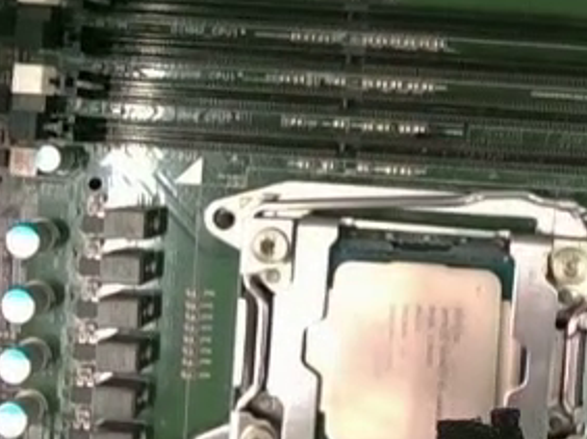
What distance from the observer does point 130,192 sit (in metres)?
0.206

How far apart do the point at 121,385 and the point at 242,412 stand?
0.094ft

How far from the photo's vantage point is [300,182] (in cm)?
19.9

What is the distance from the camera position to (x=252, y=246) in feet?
0.640

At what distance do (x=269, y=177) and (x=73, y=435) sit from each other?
0.253 ft

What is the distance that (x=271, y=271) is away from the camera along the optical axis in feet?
0.654

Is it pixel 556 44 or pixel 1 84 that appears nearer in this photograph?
pixel 556 44

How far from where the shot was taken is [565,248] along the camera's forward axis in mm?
184

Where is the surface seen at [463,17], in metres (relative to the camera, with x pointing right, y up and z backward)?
(0.039, 0.047, -0.187)

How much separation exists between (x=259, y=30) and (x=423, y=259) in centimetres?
6.6

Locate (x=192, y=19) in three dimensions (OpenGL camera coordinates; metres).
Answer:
(-0.024, 0.047, -0.198)

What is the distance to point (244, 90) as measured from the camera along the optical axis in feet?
0.648

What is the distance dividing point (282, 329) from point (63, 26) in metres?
0.085

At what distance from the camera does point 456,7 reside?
18.7cm

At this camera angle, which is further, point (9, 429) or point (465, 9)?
point (9, 429)

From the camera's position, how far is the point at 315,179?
0.650 feet

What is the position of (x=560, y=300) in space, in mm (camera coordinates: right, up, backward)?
(62, -19, -187)

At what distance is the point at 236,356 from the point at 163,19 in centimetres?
8.1

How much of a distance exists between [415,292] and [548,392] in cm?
3.8

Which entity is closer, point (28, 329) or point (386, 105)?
point (386, 105)

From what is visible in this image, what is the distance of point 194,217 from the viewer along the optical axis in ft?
0.669
